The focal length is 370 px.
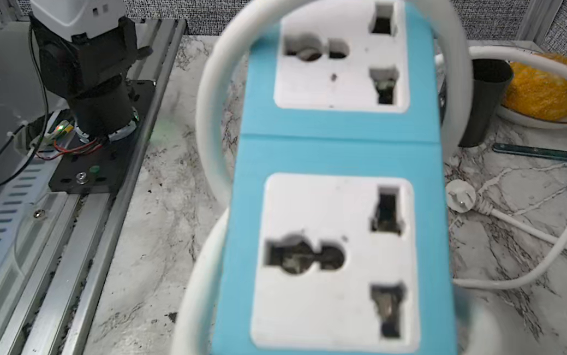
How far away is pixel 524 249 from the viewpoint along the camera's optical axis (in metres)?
0.381

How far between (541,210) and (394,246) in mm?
456

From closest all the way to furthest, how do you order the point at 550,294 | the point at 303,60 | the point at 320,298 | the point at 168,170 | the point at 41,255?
1. the point at 320,298
2. the point at 303,60
3. the point at 550,294
4. the point at 41,255
5. the point at 168,170

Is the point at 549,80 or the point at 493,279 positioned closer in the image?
the point at 493,279

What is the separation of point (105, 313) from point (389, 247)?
13.34 inches

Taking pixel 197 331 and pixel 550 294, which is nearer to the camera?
pixel 197 331

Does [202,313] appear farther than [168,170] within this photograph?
No

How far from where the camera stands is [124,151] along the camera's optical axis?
18.70 inches

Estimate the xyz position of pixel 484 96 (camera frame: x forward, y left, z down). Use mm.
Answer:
(441, -262, -99)

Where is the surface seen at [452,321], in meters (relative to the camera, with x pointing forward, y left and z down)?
(0.067, -0.033, 0.026)

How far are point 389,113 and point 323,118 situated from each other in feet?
0.052

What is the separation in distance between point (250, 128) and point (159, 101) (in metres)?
0.517

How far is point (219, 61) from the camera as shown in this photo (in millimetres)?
95

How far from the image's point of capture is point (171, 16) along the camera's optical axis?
0.761 metres

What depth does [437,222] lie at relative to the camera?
0.240ft

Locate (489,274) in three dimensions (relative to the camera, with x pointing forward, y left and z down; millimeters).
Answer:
(361, -217, 95)

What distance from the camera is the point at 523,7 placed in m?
0.743

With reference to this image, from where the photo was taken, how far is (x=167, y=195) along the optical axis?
439 millimetres

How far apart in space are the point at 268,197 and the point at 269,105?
0.071 ft

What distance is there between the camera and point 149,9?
753 mm

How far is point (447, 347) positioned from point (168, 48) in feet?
2.267

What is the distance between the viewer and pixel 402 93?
8.5cm

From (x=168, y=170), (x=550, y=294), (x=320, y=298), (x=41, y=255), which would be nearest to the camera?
(x=320, y=298)
